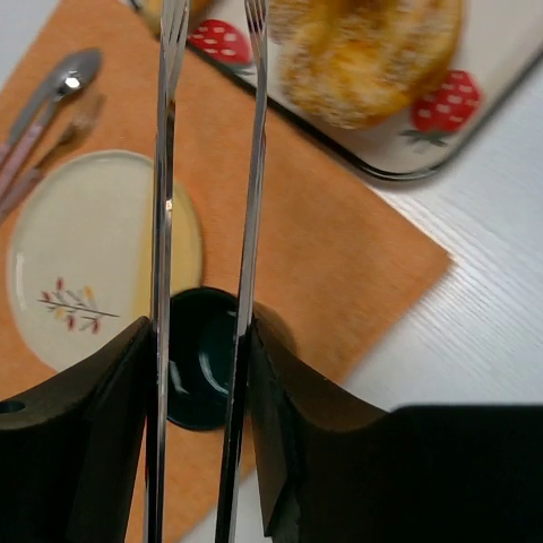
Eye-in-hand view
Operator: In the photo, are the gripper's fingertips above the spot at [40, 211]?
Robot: no
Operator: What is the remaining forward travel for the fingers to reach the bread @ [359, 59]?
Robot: 18.9 cm
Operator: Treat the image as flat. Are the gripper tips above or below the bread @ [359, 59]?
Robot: below
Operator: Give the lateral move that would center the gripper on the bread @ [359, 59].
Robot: right 8.9 cm
